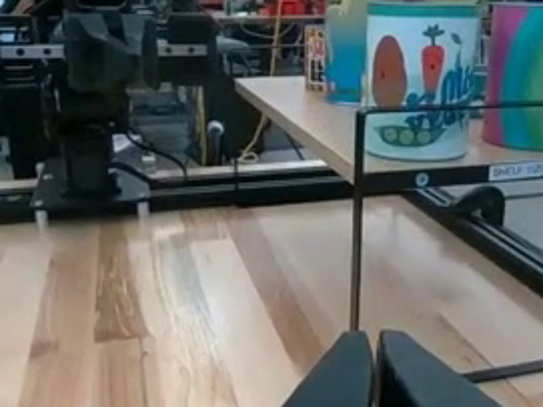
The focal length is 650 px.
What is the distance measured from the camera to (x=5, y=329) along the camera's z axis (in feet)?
1.626

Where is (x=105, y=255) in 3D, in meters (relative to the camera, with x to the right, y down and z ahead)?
(-0.157, 0.051, 0.631)

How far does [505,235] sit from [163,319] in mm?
339

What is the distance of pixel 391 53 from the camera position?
1.192ft

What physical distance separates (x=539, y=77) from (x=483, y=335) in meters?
0.192

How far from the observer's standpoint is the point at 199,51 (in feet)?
1.971

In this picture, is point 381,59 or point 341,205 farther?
point 341,205

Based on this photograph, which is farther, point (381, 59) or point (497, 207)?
point (497, 207)

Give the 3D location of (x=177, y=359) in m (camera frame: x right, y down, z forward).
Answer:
(-0.064, 0.108, 0.448)

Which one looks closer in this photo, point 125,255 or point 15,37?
point 15,37

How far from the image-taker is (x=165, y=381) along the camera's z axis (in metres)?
0.424

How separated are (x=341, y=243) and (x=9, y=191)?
40.5cm

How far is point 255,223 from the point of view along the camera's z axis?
710mm

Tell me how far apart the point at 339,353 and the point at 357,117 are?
0.263 metres

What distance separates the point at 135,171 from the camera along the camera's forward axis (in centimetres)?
76.6

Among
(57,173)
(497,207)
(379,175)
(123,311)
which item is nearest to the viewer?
(379,175)

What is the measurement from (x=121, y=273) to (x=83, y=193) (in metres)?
0.174

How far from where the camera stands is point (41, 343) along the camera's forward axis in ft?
1.556

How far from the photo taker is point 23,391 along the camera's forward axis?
1.366 ft

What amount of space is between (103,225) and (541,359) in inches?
18.44

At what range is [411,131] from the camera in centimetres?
36.6

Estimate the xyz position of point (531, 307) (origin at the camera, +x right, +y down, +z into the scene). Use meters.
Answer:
(0.210, 0.084, 0.508)

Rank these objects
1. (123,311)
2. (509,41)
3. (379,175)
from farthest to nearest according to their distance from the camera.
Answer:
(123,311)
(509,41)
(379,175)
